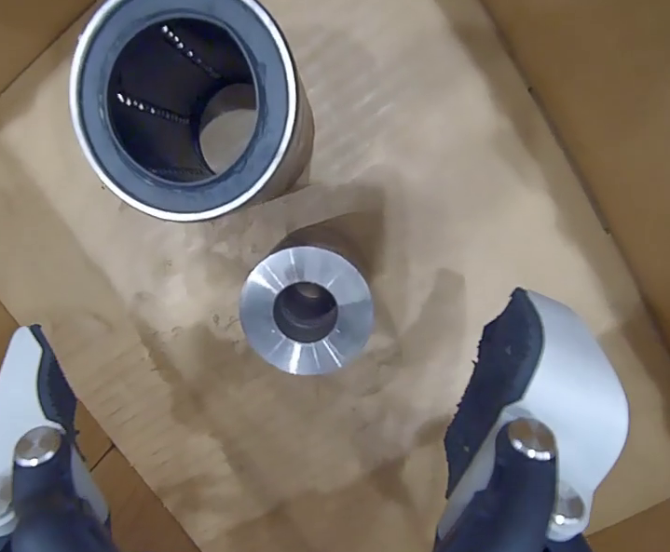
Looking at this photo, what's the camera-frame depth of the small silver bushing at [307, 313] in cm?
12.9

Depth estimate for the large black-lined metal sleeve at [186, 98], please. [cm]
13.7

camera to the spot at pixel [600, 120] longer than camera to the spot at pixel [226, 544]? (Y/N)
N

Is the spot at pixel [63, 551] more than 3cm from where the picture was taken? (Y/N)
Y

